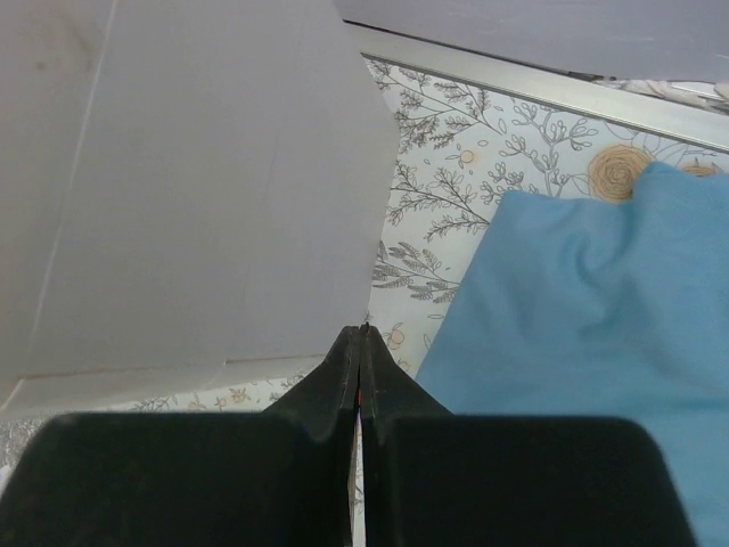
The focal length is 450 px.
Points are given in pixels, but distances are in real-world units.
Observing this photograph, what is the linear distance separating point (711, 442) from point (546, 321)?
0.091m

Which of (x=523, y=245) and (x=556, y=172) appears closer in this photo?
(x=523, y=245)

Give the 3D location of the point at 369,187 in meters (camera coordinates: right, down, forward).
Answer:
(0.003, -0.056, 0.277)

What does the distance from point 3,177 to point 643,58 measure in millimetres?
326

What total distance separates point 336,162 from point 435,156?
115 mm

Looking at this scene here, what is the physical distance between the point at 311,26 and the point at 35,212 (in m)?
0.132

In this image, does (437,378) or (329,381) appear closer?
(329,381)

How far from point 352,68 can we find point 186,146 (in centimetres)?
12.9

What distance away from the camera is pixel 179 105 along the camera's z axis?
11.8 centimetres

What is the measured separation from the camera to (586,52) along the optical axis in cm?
28.6

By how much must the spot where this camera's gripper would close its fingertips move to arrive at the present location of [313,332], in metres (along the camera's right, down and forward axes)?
(-0.025, 0.009, 0.083)

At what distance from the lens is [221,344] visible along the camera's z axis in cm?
15.5

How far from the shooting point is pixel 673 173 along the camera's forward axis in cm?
23.6

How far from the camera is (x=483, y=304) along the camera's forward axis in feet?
0.887

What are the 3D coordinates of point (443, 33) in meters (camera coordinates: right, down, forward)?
(0.057, -0.178, 0.323)

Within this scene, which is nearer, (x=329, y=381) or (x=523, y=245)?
(x=329, y=381)

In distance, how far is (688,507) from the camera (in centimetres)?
20.7

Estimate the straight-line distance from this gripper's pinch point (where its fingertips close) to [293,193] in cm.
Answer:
7.1

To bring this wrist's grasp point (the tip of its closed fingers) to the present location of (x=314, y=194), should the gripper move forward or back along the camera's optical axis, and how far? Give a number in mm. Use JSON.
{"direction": "forward", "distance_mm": 57}

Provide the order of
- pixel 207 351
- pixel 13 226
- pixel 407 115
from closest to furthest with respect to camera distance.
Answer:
pixel 13 226
pixel 207 351
pixel 407 115

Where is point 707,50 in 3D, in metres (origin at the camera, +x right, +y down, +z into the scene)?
(0.191, -0.127, 0.247)

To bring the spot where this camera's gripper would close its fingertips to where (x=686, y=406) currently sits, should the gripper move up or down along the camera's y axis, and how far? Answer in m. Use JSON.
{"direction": "down", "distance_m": 0.043}

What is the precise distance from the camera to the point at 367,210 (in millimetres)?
280

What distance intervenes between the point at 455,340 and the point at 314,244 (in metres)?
0.113

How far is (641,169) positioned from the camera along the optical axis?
0.271 metres

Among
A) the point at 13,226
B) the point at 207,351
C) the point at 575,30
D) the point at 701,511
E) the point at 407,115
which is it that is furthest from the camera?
the point at 407,115

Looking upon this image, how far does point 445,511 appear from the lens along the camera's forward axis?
30mm
